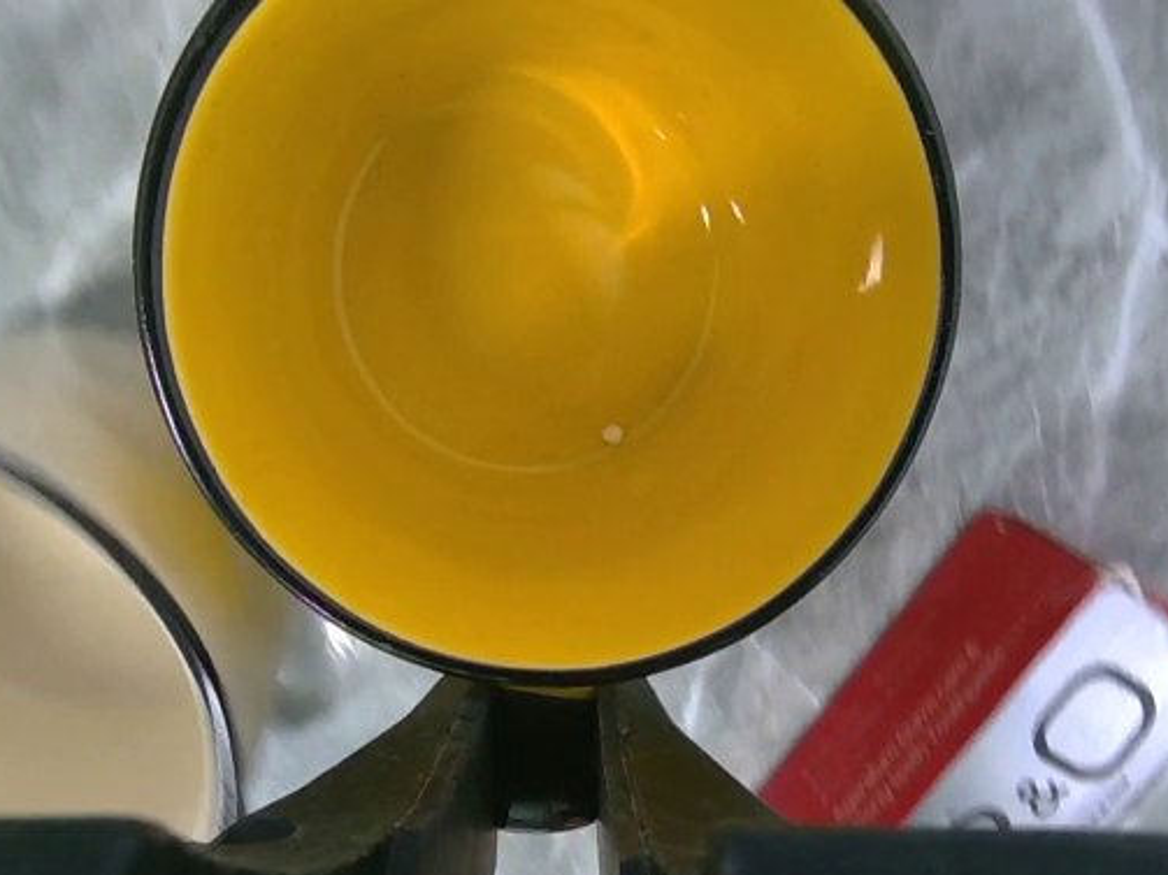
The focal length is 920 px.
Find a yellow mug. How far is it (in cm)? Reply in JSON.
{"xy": [551, 302], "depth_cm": 16.6}
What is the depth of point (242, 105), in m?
0.096
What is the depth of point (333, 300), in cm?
14.3
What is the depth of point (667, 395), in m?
0.162
